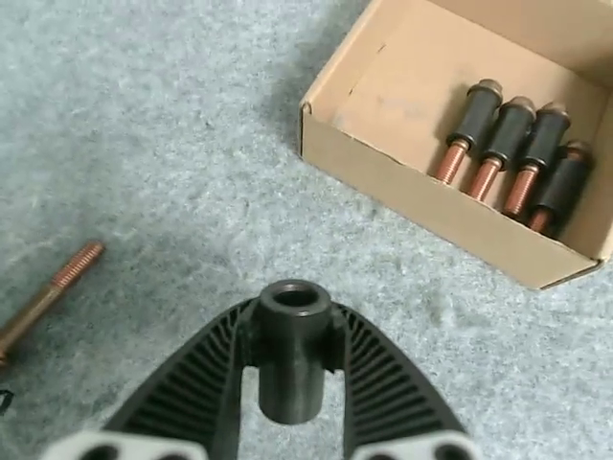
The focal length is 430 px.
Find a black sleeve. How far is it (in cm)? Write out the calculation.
Position in the image: (289, 357)
Endpoints: (292, 425), (297, 280)
Apparent size = √((297 - 292)² + (425 - 280)²) = 145 px
True size ≈ 4.1 cm
Distance = focal length × true size / apparent size = 430 × 4.1 / 145 = 12.2 cm
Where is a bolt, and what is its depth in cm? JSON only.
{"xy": [48, 292], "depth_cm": 20.5}
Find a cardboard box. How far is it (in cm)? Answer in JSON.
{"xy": [421, 203], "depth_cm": 21.4}
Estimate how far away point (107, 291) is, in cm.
21.5
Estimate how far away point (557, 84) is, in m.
0.274
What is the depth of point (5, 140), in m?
0.240
